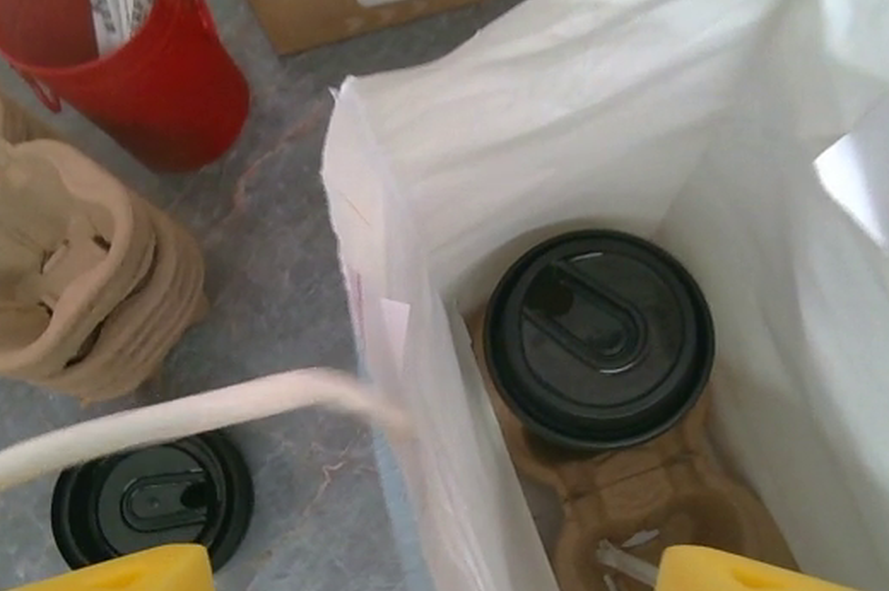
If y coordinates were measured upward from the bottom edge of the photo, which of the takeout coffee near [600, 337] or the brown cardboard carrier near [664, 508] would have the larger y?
The takeout coffee.

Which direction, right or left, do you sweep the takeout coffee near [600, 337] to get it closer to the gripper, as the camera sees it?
Left.

